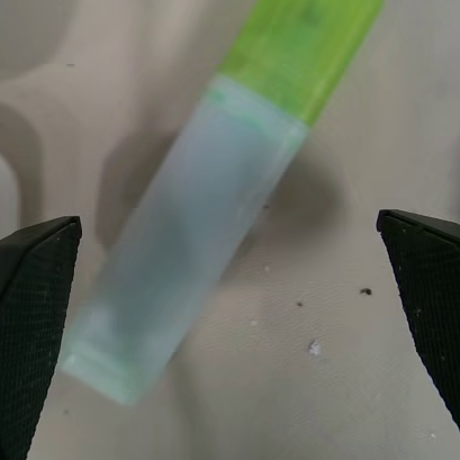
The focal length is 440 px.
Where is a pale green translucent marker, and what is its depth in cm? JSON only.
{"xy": [316, 10], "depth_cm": 9.8}
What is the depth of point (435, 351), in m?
0.080
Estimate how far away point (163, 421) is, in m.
0.115
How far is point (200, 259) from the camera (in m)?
0.102
